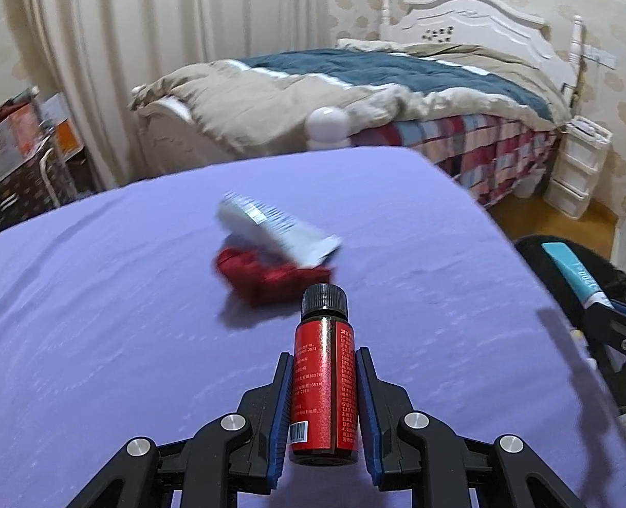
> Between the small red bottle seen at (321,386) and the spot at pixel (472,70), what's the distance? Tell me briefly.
My estimate is 1796 mm.
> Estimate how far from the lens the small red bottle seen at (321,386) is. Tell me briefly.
95 mm.
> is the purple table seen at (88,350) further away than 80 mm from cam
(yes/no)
Yes
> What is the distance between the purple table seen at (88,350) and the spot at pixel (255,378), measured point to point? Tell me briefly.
Roughly 128 mm.
